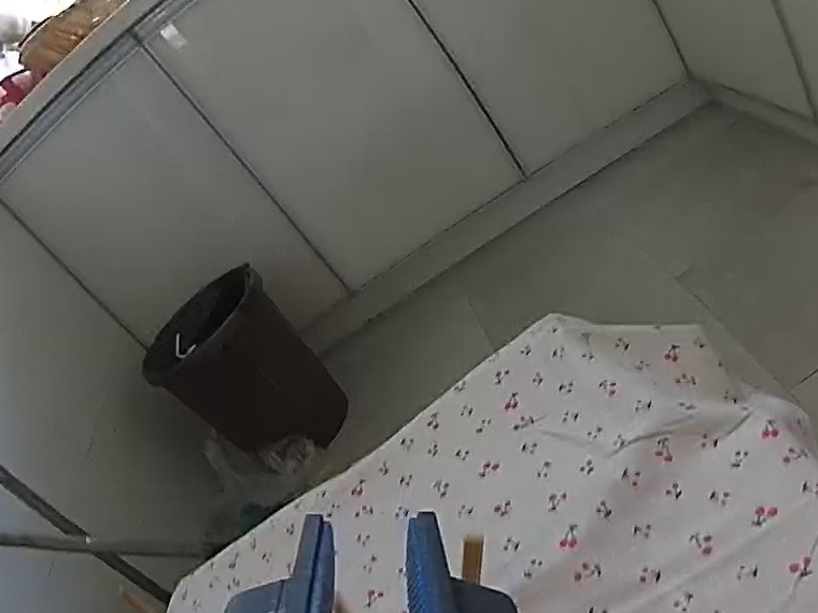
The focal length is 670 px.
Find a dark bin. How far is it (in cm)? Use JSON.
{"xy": [226, 351], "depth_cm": 100.7}
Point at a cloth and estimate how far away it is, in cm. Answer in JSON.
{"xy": [668, 530], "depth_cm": 37.6}
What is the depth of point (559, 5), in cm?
101.5
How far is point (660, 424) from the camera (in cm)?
42.6
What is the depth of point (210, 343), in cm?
99.0
